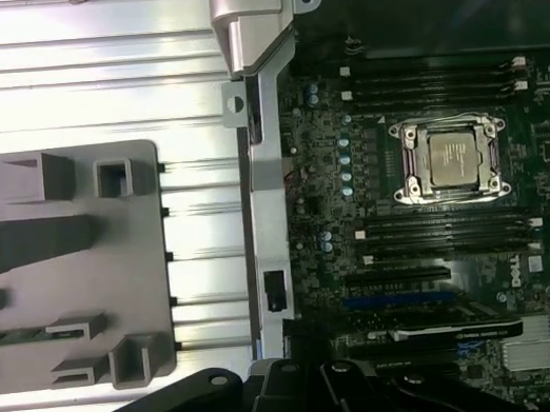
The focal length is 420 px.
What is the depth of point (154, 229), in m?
0.365
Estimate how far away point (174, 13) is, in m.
0.376
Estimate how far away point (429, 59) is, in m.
0.360
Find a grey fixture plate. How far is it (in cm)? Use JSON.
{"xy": [135, 269], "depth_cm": 36.3}
